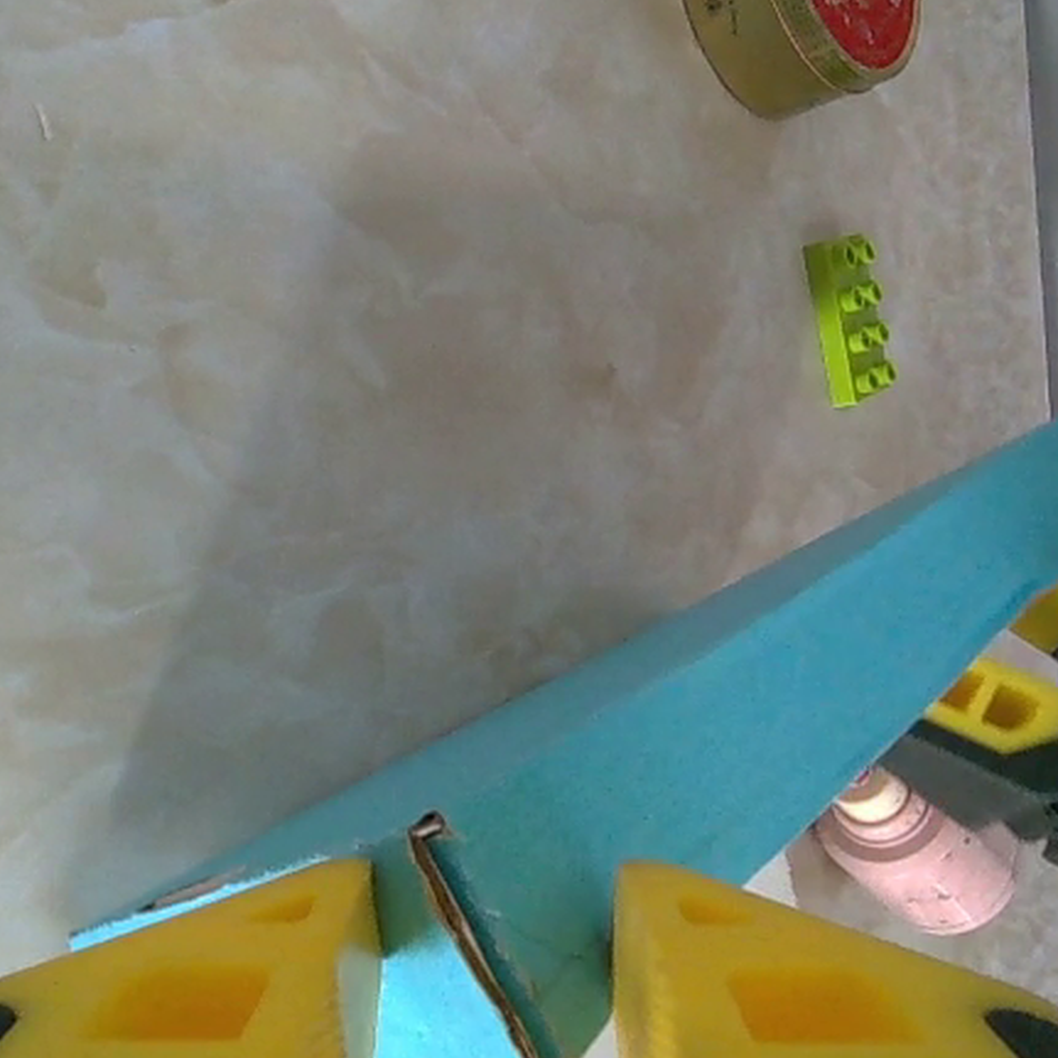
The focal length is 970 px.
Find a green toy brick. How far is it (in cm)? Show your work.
Position in the image: (850, 320)
Edges: (837, 240), (864, 400)
Span in the image = √((864 − 837)² + (400 − 240)²) = 162 px
Real span ≈ 6.2 cm
Depth = focal length × real span ÷ span in the image = 970 × 6.2 ÷ 162 = 37.1 cm
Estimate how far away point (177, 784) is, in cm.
20.0
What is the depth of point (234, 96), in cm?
21.2
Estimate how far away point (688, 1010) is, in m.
0.06
